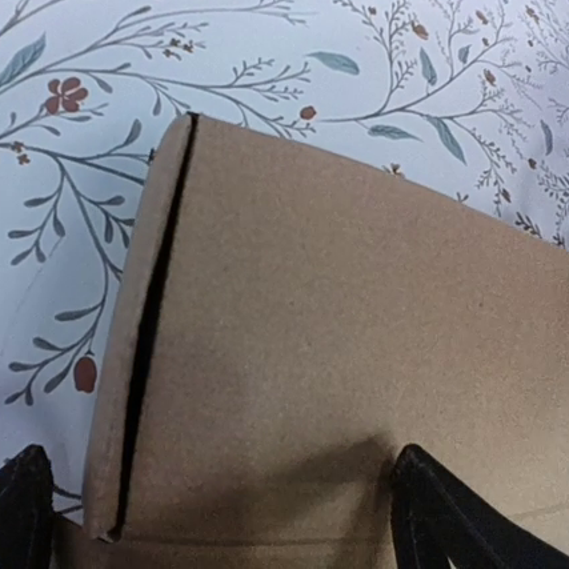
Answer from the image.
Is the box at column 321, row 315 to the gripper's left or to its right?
right

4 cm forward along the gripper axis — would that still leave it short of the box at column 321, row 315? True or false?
False.

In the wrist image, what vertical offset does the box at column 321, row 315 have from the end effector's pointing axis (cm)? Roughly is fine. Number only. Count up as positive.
+3

